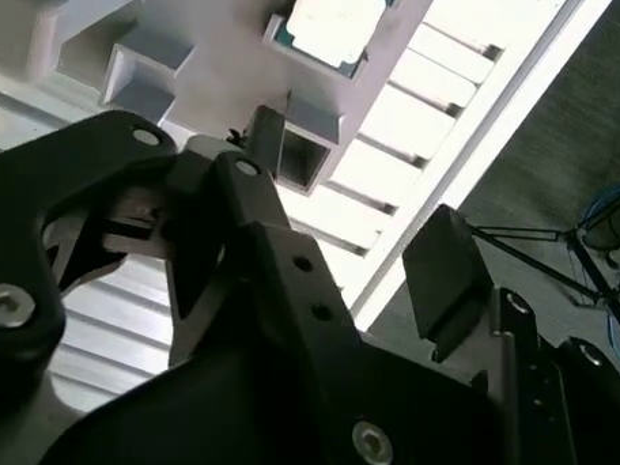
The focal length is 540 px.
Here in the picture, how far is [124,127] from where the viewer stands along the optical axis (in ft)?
0.342

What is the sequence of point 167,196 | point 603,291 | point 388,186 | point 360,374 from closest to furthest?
point 360,374 → point 167,196 → point 388,186 → point 603,291

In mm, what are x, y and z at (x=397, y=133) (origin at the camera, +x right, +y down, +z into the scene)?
(55, -62, 337)

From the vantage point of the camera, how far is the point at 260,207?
0.102 meters

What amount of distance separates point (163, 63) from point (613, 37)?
1111 millimetres

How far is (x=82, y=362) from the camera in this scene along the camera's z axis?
1.522ft

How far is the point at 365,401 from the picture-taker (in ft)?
0.226

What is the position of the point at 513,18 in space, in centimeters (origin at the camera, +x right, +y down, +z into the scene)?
(11.4, -12.0, 29.5)

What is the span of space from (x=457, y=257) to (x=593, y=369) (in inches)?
1.55

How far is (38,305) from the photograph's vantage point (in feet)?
0.214

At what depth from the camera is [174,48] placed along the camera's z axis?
294mm

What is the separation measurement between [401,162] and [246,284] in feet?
0.906

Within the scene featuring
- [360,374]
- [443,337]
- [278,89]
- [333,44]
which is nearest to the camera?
[360,374]

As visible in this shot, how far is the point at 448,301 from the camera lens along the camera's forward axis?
12.8 cm

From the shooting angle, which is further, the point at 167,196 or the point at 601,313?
the point at 601,313

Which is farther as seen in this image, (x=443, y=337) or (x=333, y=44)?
(x=333, y=44)

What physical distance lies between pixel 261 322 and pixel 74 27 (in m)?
0.183

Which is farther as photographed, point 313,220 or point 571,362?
point 313,220

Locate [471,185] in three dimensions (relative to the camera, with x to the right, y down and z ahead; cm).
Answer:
(10.7, -3.1, 35.6)

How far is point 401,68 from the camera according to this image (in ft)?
1.028

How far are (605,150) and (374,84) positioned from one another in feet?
3.689

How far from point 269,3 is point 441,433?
0.265 meters

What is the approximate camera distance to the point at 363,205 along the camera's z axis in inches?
14.50
